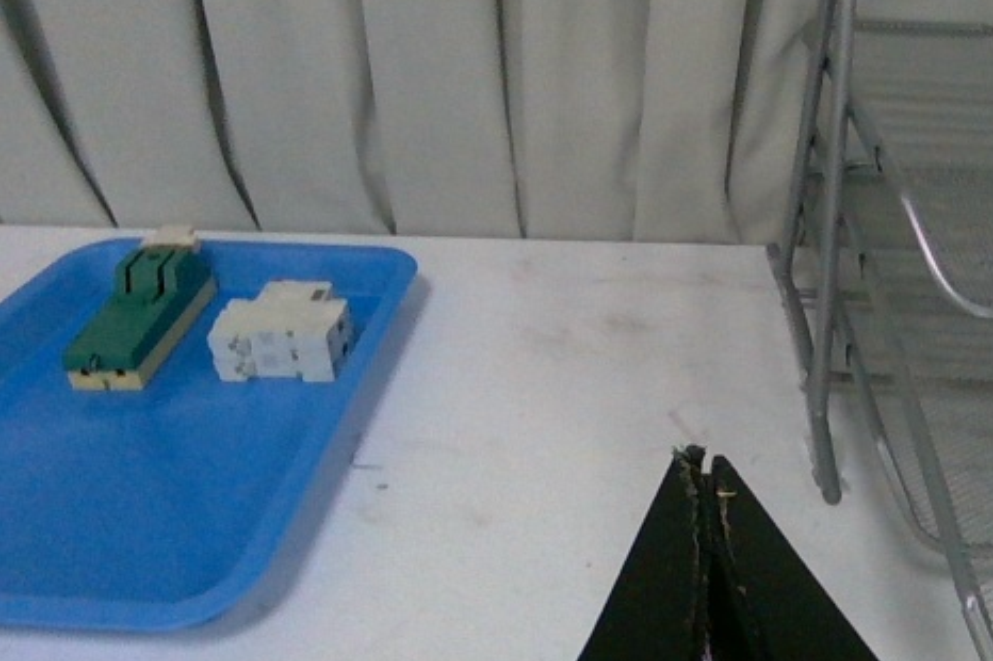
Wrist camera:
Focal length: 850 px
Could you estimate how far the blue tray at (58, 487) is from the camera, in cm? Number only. 46.3
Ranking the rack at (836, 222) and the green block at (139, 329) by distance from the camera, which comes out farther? green block
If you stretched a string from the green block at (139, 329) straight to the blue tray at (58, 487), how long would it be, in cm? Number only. 10.6
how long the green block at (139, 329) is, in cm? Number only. 12.2
